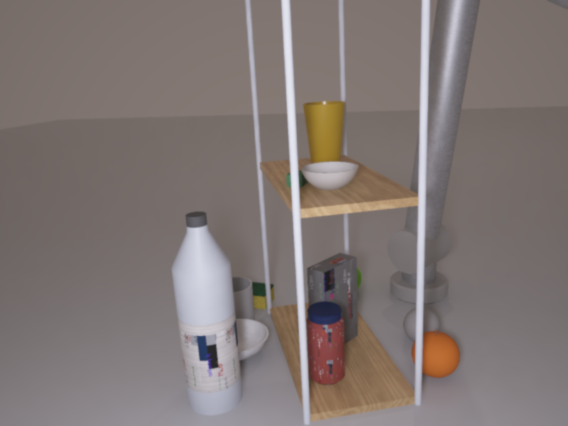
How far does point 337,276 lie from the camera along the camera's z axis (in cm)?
89.2

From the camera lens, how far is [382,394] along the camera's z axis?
0.80 metres

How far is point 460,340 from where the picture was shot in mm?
956

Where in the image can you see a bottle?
[206, 320]

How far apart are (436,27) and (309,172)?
42.9 cm

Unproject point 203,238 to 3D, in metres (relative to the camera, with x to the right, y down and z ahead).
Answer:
(-0.116, 0.036, 0.738)

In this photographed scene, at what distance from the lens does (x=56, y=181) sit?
8.652 feet

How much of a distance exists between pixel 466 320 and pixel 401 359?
0.20 m

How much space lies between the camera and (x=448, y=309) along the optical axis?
1.07 metres

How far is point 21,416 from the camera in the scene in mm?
813

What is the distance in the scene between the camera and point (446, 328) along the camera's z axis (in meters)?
1.00

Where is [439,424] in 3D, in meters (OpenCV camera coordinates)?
(0.226, 0.307, 0.741)

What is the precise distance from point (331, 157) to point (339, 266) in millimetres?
192

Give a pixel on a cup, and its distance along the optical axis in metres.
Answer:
[324, 130], 0.885 metres

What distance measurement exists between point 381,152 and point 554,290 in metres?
1.87

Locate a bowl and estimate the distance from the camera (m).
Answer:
[329,178], 0.735 m

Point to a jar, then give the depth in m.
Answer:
(325,343), 0.798 m

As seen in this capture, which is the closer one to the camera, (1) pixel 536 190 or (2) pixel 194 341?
(2) pixel 194 341

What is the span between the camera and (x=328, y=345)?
2.623 ft

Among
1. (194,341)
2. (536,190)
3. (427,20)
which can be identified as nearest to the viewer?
(427,20)
